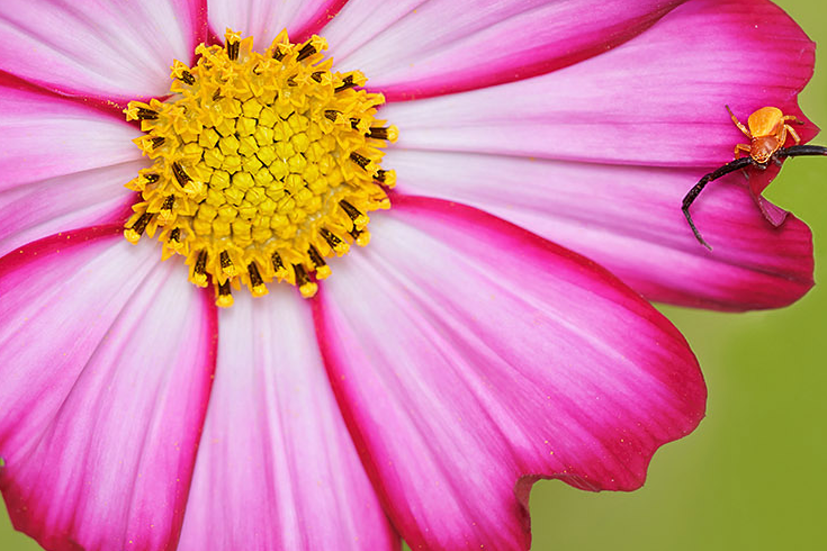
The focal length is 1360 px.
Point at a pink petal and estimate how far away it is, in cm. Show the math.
Position in the image: (634, 91)
Edges: (401, 142), (812, 54)
Apparent size = √((812 − 401)² + (142 − 54)²) = 420 px
Real size ≈ 2.8 cm
Distance = focal length × real size ÷ apparent size = 1360 × 2.8 ÷ 420 = 9.1 cm
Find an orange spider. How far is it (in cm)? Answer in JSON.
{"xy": [773, 148], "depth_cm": 8.8}
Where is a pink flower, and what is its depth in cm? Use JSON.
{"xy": [299, 161], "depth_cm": 9.4}
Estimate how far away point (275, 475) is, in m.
0.095
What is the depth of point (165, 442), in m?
0.091
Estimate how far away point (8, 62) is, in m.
0.081
